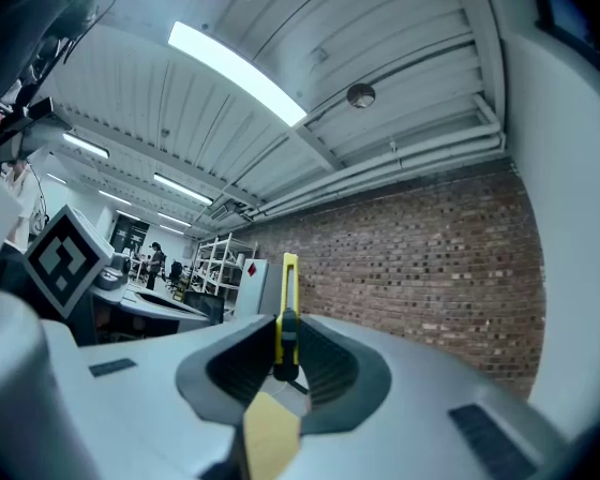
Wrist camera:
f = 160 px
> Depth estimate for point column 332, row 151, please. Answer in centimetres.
178.5
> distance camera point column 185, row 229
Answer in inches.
175.8
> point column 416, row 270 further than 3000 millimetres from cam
no
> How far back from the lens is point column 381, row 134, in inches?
55.7
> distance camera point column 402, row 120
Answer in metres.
1.201
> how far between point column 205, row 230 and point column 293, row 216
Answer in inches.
127.0
